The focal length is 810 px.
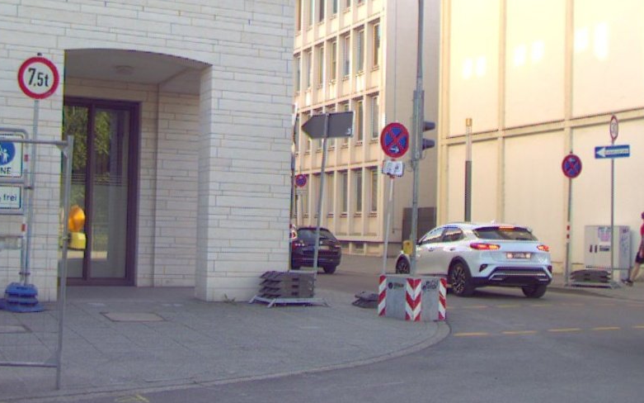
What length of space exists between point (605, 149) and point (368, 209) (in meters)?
17.7

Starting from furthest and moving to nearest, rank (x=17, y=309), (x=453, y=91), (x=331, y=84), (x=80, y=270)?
(x=331, y=84)
(x=453, y=91)
(x=80, y=270)
(x=17, y=309)

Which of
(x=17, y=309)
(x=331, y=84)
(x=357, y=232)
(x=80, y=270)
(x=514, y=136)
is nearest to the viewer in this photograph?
(x=17, y=309)

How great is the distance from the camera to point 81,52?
1306 cm

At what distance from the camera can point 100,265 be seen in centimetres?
1526

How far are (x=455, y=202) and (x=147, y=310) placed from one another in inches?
764

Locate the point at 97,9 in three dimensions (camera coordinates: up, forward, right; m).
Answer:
(2.80, 11.96, -3.40)

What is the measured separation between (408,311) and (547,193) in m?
14.0

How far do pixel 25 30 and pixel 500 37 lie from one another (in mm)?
18765

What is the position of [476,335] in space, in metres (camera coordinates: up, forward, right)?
(-1.54, 10.15, 1.80)

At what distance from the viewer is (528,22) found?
2599 centimetres

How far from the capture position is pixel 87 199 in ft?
49.4

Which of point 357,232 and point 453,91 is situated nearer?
point 453,91

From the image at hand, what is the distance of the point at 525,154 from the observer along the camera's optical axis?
2594cm

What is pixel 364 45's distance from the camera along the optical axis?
38.1 m

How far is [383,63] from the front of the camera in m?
36.8

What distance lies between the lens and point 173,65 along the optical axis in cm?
1423

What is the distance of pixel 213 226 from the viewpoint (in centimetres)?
1289

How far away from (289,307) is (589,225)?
13.5m

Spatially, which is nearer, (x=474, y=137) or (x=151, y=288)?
(x=151, y=288)

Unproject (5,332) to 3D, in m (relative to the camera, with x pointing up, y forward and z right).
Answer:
(-1.36, 8.38, -3.42)

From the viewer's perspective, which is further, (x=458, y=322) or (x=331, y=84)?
(x=331, y=84)

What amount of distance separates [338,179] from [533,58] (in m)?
15.9
